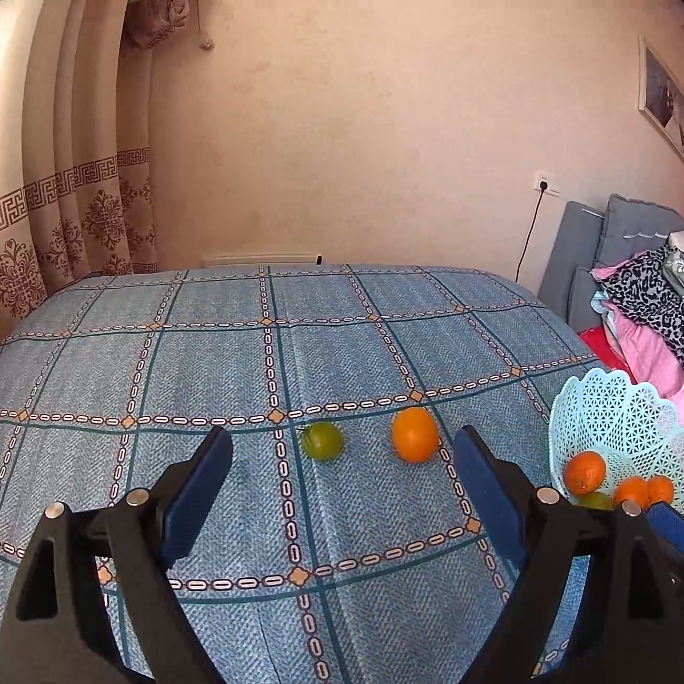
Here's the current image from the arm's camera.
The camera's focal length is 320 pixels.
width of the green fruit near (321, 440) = 3cm
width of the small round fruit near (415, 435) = 3cm
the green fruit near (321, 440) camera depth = 22cm
